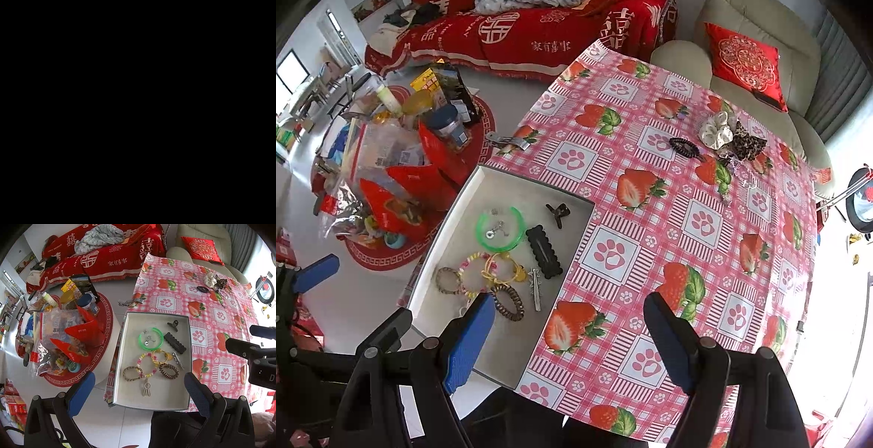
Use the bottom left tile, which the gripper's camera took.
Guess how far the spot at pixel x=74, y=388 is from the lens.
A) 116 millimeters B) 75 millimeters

B) 75 millimeters

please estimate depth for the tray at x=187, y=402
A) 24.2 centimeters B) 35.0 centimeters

A) 24.2 centimeters

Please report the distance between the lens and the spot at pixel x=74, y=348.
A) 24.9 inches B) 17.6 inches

B) 17.6 inches

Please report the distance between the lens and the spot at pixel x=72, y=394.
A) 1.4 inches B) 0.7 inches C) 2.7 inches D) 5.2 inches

C) 2.7 inches

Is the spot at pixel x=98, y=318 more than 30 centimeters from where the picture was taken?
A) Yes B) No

A) Yes

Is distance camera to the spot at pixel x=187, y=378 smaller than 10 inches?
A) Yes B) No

A) Yes

